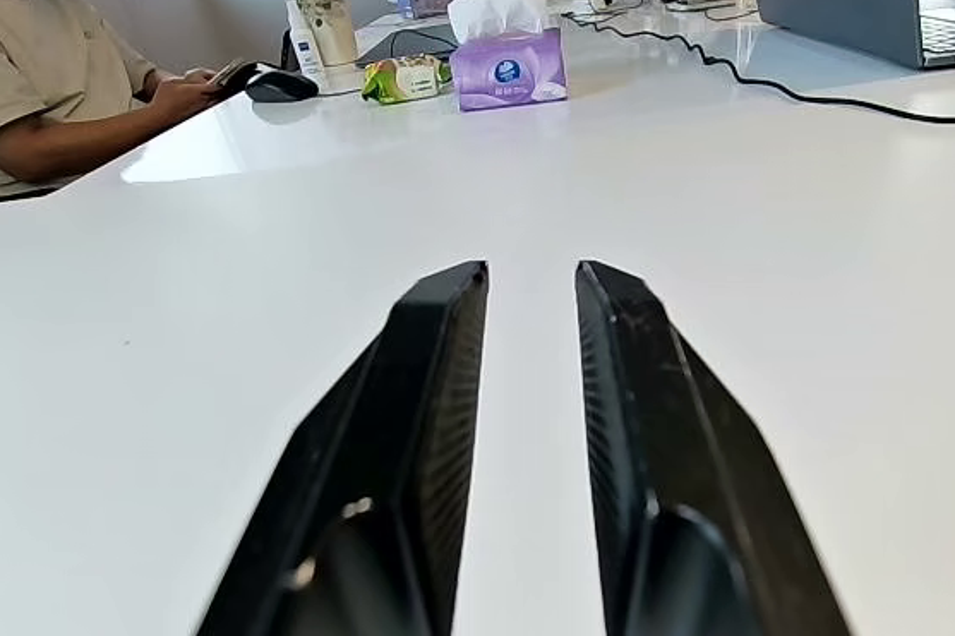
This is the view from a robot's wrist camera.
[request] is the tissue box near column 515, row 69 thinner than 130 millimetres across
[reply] Yep
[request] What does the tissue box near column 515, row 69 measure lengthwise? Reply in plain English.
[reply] That's around 116 millimetres.
